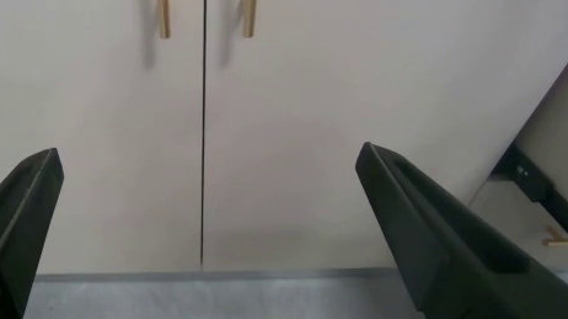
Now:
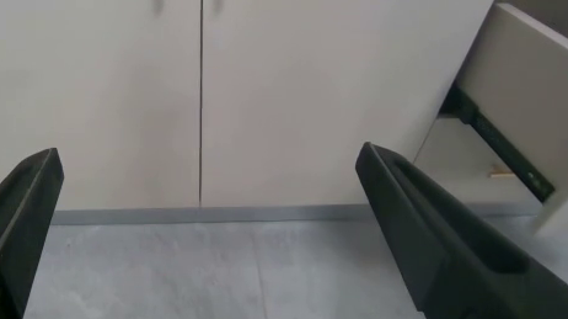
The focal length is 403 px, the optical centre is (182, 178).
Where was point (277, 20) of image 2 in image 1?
[300, 74]
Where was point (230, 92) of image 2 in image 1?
[239, 154]
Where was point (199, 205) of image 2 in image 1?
[201, 268]
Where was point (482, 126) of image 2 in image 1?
[555, 204]
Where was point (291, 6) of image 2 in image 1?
[320, 59]
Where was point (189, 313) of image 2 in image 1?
out of view
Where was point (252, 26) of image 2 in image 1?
[269, 81]
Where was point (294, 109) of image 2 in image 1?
[316, 171]
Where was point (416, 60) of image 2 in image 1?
[470, 120]
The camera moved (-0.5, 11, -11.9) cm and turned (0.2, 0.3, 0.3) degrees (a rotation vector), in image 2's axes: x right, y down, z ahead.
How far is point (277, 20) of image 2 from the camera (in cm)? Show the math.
Match in image 1: (300, 74)
Lens distortion: small
With the camera's turn undone = (300, 74) rotated by (-0.2, -0.3, -0.3) degrees = (297, 75)
Shift in y = 75 - 20 = 55 px
Pixels from centre = 75 - 178 = -103 px
Depth = (focal length × move down - pixels from centre × move ahead) / shift = (403 × 11 - (-103) × (-11.9)) / 55 = (4433 - 1225.7) / 55 = 3207.3 / 55 = 58.3 cm
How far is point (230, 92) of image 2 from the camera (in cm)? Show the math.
Match in image 1: (239, 154)
Lens distortion: small
With the camera's turn undone = (239, 154) rotated by (-0.2, -0.3, -0.3) degrees = (237, 155)
Shift in y = 155 - 92 = 63 px
Pixels from centre = 155 - 178 = -23 px
Depth = (focal length × move down - pixels from centre × move ahead) / shift = (403 × 11 - (-23) × (-11.9)) / 63 = (4433 - 273.7) / 63 = 4159.3 / 63 = 66.0 cm
